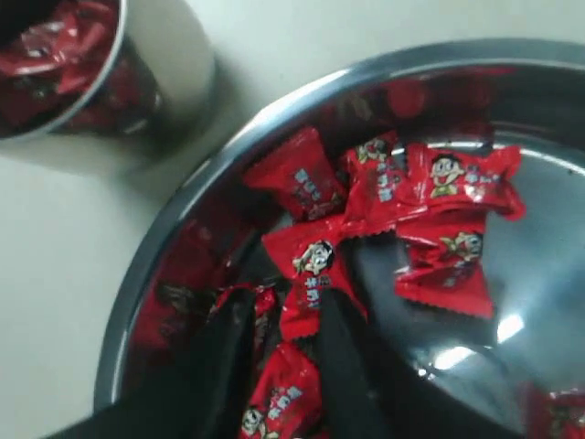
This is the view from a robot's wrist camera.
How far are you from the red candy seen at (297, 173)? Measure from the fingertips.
5.0 centimeters
